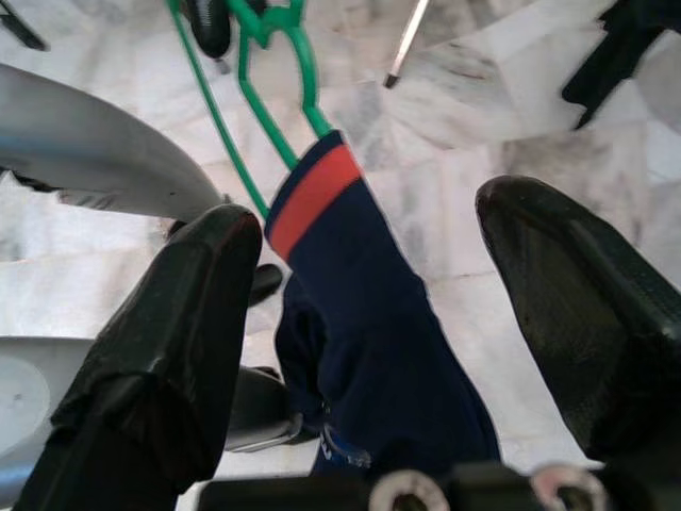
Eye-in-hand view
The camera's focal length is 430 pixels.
Next, the distance between the surface at (39,99) and the surface at (477,319).
A) 120.6 centimeters
B) 78.0 centimeters
B
Which is more close to camera, the surface at (39,99) or the surface at (192,191)?
A) the surface at (39,99)
B) the surface at (192,191)
A
From the surface at (85,166), how far is the surface at (475,345)?
A) 39.6 centimeters
B) 72.9 centimeters
C) 21.5 centimeters
D) 11.7 centimeters
B
